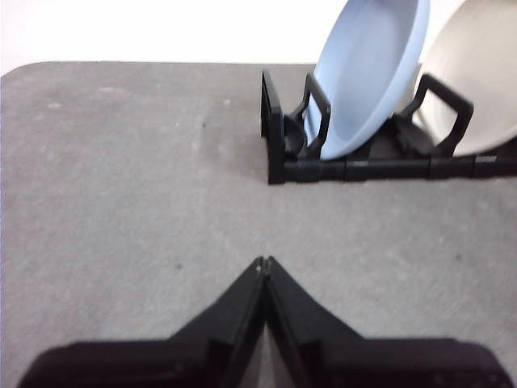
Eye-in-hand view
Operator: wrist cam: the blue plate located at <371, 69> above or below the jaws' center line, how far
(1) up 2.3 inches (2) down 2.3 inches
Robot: 1
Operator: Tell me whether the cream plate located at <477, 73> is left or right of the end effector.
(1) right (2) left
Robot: 1
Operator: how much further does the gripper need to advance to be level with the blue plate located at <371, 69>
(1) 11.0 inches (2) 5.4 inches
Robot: 1
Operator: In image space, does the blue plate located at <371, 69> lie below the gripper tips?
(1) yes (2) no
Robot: 2
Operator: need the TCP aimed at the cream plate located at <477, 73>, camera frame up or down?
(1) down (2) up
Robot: 2
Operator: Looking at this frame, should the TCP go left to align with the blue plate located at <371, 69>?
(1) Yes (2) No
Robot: 2
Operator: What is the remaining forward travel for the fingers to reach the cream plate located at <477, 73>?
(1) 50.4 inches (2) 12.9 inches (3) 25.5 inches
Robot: 2
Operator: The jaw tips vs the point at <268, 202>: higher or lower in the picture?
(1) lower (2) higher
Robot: 1
